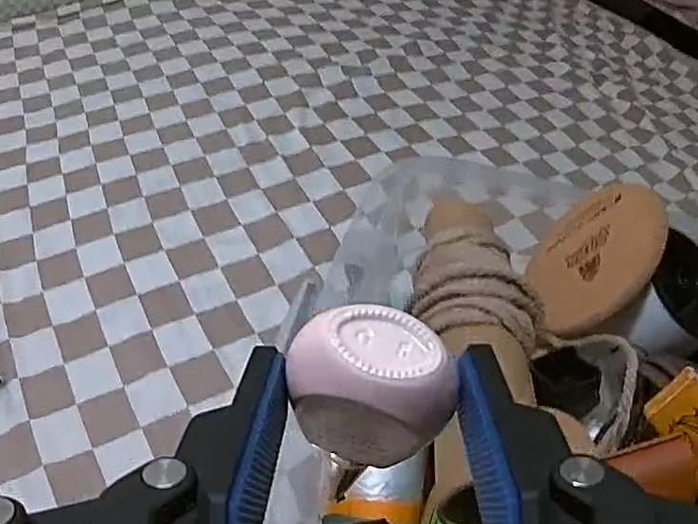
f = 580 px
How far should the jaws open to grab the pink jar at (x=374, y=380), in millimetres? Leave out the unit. 32
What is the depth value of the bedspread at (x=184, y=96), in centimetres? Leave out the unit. 69.3
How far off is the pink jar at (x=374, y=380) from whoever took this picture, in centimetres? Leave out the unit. 10.1
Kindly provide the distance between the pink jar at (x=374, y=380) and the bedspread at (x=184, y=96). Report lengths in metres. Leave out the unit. 0.659
